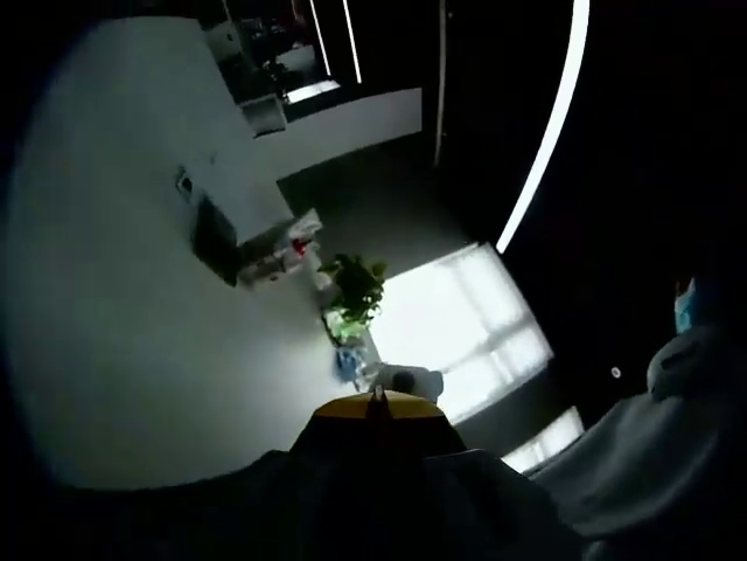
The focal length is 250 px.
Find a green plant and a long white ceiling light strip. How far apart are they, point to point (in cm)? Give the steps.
Green plant: pixel (358, 283), depth ≈ 122.7 cm
Long white ceiling light strip: pixel (543, 152), depth ≈ 135.4 cm
Offset in the image plane ≈ 163.6 cm
Depth offset = 135.4 − 122.7 = 12.7 cm
Distance = √(offset in the image plane² + depth offset²) = √(163.6² + 12.7²) = 164.1 cm
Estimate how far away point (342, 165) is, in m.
3.621
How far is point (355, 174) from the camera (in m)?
3.536
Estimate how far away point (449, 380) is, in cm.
236.9
